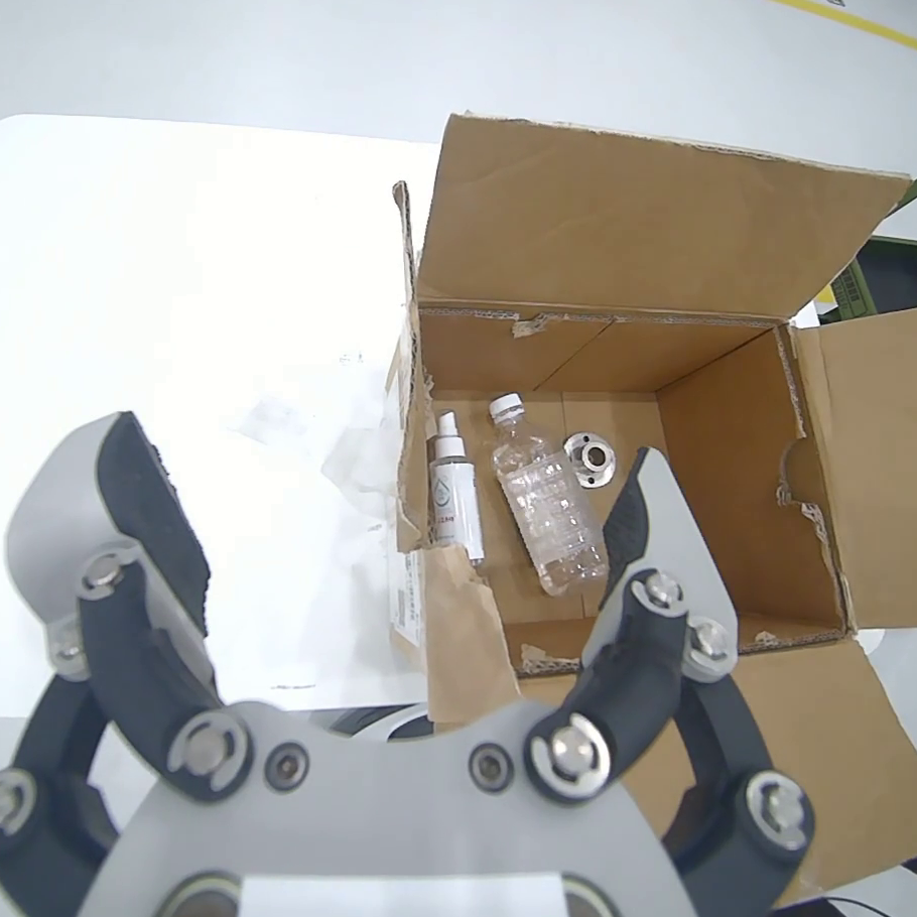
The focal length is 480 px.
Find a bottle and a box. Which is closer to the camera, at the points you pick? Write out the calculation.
Bottle: at (561, 535), depth ≈ 40.9 cm
Box: at (625, 280), depth ≈ 32.3 cm
Compare the depths: 32.3 < 40.9
Closer to the camera: box
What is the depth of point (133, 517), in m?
0.092
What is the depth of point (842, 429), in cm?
34.0
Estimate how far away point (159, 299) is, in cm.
46.8
